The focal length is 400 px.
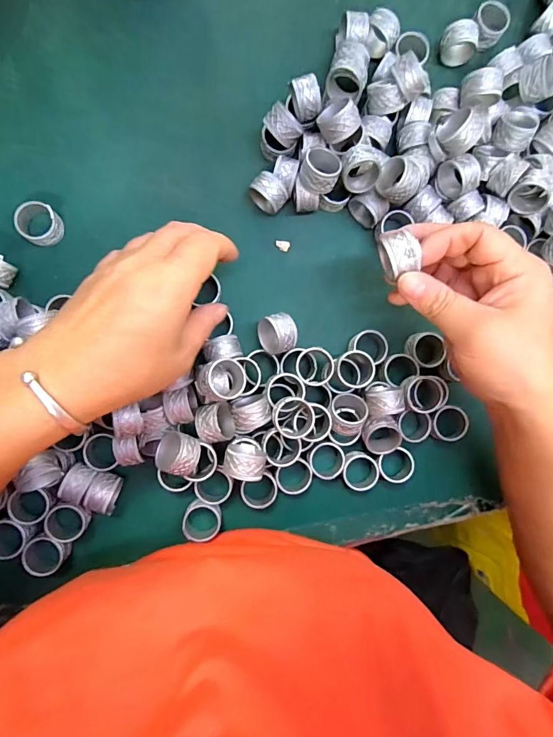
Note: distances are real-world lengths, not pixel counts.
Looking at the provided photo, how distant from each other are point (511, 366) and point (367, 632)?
157mm

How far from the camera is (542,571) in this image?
0.26 metres

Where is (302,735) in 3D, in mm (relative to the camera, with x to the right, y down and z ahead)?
(10, 145, 159)

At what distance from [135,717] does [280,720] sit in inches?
2.29

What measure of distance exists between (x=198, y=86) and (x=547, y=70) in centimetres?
26.2

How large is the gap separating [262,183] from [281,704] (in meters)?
0.30

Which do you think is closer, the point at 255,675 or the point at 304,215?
the point at 255,675

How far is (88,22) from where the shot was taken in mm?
303

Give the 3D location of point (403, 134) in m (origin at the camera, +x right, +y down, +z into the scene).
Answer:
(0.097, -0.180, 0.310)

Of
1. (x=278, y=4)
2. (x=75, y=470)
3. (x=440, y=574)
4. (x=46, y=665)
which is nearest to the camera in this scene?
(x=46, y=665)

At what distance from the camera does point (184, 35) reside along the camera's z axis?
0.31m

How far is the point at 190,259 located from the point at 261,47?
0.729ft

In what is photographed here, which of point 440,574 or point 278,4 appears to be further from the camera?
point 440,574

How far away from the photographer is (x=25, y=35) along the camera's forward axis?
0.970 ft

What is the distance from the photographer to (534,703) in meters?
0.19

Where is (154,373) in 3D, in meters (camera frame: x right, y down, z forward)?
(-0.063, 0.003, 0.209)

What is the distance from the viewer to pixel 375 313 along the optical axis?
32.5 cm

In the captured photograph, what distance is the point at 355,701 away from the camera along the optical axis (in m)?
0.17

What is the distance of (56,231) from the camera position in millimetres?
291

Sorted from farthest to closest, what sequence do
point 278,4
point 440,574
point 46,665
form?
point 440,574 > point 278,4 > point 46,665

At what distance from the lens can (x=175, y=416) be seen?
26.9 centimetres
